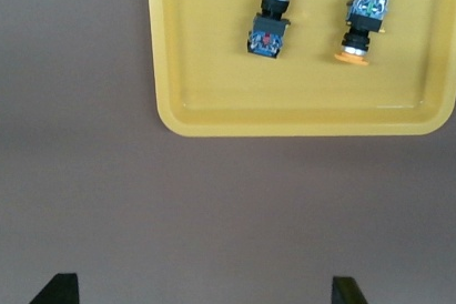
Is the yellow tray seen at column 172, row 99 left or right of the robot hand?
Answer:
Going by the photo, left.
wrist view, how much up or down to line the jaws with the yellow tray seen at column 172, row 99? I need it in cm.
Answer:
Estimate: 5.6 centimetres up.
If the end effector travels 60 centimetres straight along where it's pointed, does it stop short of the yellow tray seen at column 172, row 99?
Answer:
no
